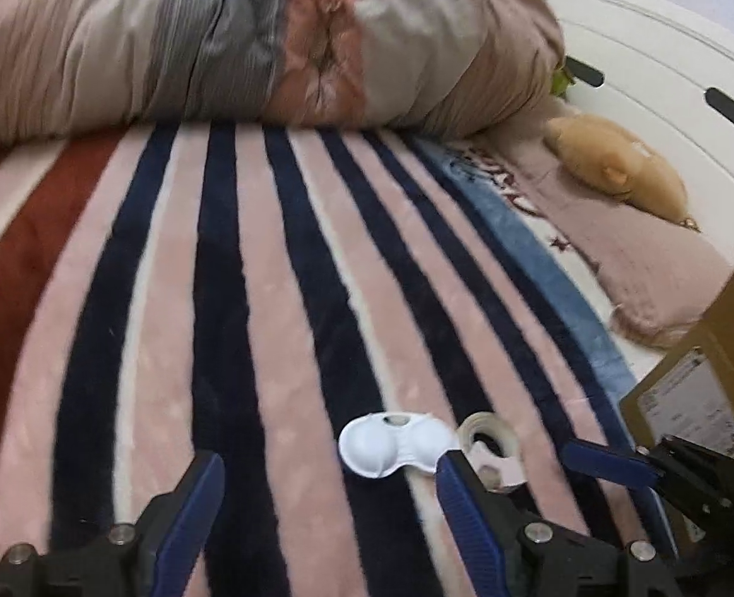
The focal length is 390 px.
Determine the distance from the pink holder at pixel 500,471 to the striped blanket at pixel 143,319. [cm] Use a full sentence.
The Euclidean distance from the pink holder at pixel 500,471 to the striped blanket at pixel 143,319 measures 21.0 centimeters.
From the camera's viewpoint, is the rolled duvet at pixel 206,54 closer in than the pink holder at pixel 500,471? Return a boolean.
False
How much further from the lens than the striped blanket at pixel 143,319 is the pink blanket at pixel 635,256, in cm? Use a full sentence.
The difference in camera distance, the pink blanket at pixel 635,256 minus the striped blanket at pixel 143,319, is 17.9 centimeters.
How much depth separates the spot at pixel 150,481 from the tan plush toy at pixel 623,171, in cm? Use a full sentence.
Seen from the camera, the tan plush toy at pixel 623,171 lies further off than the spot at pixel 150,481 by about 28.7 centimeters.
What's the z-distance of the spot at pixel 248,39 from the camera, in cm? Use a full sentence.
The range from the camera to the spot at pixel 248,39 is 35.6 centimeters.
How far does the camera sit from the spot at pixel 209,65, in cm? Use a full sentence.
In this image, the depth of the spot at pixel 209,65 is roughly 35.3 centimeters.
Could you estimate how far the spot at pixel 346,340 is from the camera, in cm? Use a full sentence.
The picture puts the spot at pixel 346,340 at a depth of 22.6 centimeters.
